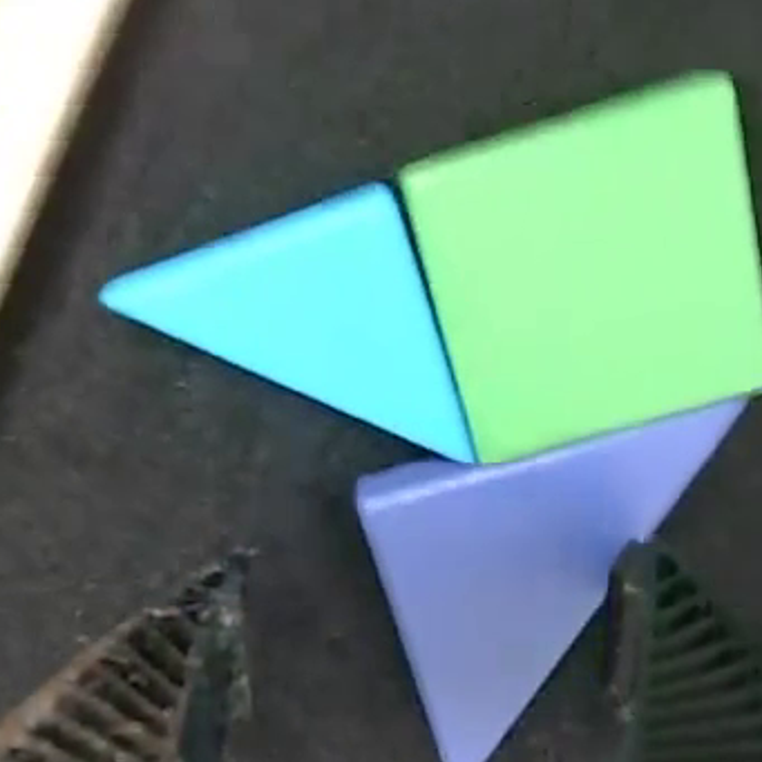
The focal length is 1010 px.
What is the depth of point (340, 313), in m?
0.115
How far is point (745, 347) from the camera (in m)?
0.117
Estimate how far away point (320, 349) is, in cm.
11.7
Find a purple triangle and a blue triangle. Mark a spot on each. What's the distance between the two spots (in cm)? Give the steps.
Purple triangle: pixel (519, 570), depth ≈ 13.0 cm
Blue triangle: pixel (293, 322), depth ≈ 11.5 cm
Gap across the image ≈ 4.1 cm
Depth gap = 13.0 - 11.5 = 1.5 cm
Total distance = sqrt(gap across the image^2 + depth gap^2) = sqrt(4.1^2 + 1.5^2) = 4.4 cm
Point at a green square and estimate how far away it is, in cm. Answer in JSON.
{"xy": [593, 262], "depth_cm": 11.3}
